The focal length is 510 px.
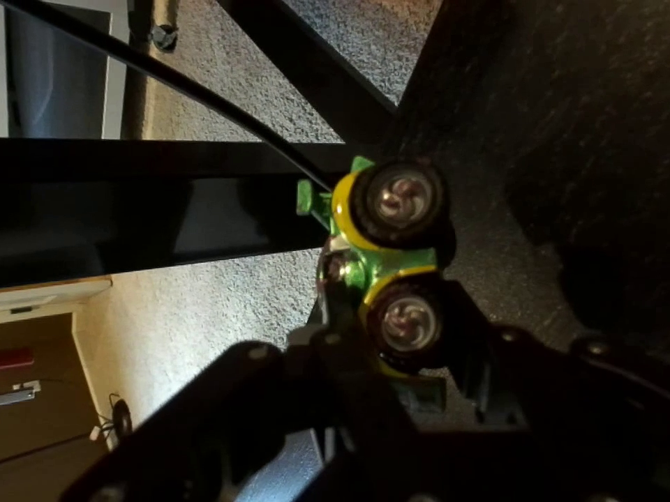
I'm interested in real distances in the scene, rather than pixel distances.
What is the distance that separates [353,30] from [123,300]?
153.3 centimetres

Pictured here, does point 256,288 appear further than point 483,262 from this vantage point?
Yes

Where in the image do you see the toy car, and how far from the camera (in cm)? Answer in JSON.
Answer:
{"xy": [388, 260], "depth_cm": 14.9}

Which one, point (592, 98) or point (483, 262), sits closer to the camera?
point (592, 98)

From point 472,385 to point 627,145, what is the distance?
0.340ft

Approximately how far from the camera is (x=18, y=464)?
85.24 inches

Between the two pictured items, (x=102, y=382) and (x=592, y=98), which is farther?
(x=102, y=382)

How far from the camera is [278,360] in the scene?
117 millimetres

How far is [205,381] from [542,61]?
6.73 inches

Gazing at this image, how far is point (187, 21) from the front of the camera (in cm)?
130.2

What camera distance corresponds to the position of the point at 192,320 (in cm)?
146.3

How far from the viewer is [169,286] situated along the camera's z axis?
156.8cm

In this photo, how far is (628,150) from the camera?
180mm

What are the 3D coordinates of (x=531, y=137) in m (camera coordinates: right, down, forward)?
(0.076, -0.045, 0.206)

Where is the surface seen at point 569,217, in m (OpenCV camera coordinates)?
(0.087, -0.013, 0.198)

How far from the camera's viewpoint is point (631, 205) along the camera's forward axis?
7.14 inches

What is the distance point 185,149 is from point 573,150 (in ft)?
0.965

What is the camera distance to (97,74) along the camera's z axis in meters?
1.577
